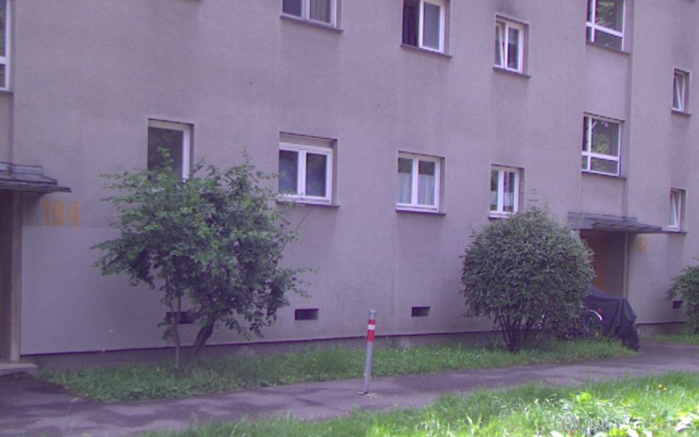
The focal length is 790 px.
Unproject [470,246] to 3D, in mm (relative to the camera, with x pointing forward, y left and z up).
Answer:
(13707, -2036, -471)

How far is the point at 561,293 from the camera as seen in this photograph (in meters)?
12.8

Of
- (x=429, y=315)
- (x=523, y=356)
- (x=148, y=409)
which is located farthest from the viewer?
(x=429, y=315)

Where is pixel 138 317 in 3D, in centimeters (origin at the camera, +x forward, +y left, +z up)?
(1075, 295, -133)

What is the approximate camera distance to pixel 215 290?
9.65 meters

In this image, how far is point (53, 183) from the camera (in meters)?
10.0

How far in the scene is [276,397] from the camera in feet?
26.3

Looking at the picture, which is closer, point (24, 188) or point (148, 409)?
point (148, 409)

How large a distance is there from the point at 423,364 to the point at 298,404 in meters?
3.48

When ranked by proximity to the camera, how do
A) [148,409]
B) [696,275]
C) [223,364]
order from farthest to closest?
[696,275] > [223,364] > [148,409]

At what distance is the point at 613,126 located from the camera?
18.9 meters

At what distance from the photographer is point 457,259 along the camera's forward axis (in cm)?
1479

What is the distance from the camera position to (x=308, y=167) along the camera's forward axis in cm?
1317

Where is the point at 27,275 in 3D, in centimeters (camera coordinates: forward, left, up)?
(977, 411, -69)

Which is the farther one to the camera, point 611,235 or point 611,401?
point 611,235

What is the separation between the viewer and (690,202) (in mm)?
20017

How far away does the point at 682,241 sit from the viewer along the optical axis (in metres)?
19.8

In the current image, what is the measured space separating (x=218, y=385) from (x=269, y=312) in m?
1.46

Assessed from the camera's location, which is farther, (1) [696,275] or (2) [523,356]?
(1) [696,275]

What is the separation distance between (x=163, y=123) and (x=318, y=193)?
291cm

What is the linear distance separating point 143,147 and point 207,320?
15.6 ft

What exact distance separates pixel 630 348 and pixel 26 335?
32.8 feet

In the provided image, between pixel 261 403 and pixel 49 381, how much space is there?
2938 mm
